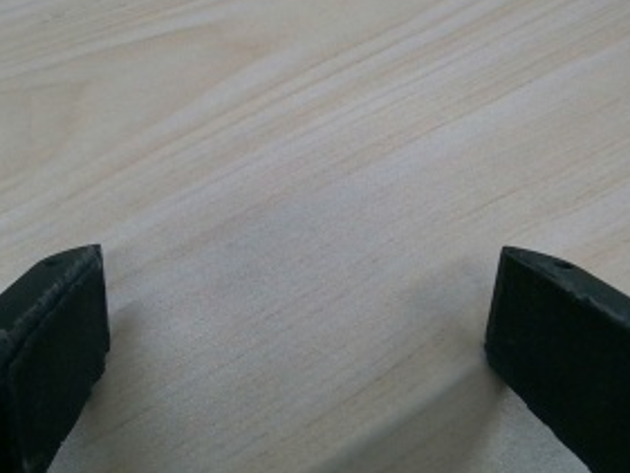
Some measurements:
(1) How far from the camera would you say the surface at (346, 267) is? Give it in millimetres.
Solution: About 121 mm
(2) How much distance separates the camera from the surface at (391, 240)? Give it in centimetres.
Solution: About 12.5 cm
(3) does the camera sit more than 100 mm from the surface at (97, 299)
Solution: Nope
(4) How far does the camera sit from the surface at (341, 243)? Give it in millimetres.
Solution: About 124 mm
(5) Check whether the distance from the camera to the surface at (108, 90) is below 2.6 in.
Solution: Nope
